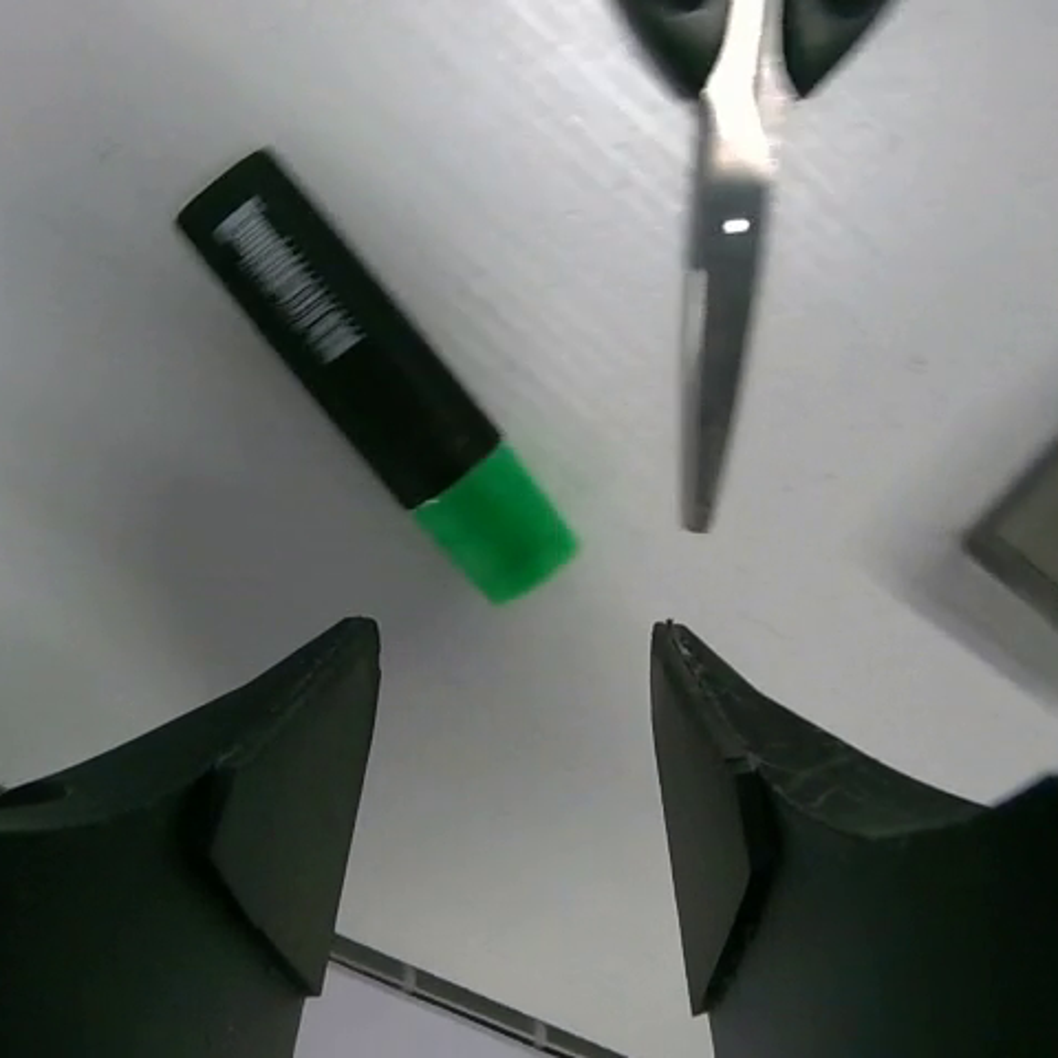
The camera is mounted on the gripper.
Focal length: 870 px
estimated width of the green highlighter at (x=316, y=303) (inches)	1.0
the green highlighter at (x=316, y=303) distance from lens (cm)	16.7
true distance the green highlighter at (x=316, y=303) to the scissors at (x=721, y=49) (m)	0.091
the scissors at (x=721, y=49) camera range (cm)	16.3
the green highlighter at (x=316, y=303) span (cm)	10.4
